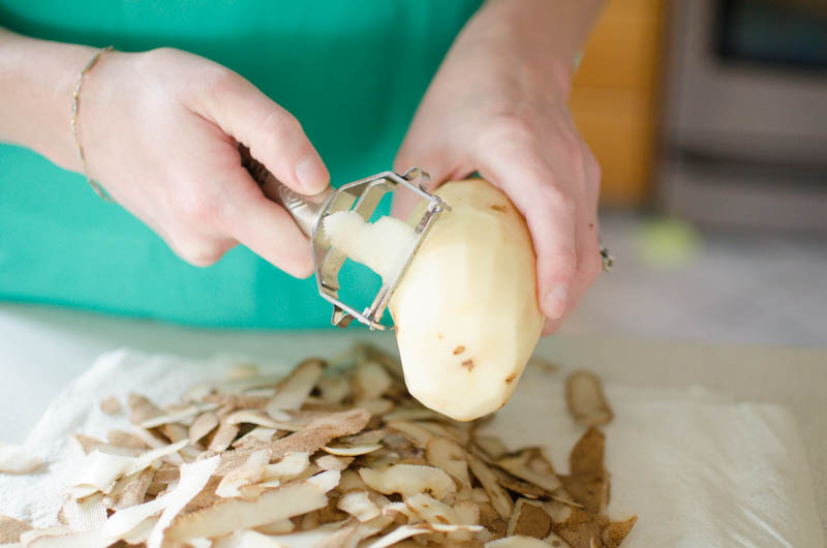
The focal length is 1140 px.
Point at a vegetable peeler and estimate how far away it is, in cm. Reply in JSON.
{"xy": [346, 202], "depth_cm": 48.2}
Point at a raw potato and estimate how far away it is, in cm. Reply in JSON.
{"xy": [468, 304], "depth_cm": 45.7}
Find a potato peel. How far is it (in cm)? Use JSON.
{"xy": [586, 399], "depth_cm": 58.5}
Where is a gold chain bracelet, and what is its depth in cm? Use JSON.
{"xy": [73, 122], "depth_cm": 52.2}
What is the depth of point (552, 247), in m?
0.481
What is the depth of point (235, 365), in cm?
60.8
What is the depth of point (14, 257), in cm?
65.3
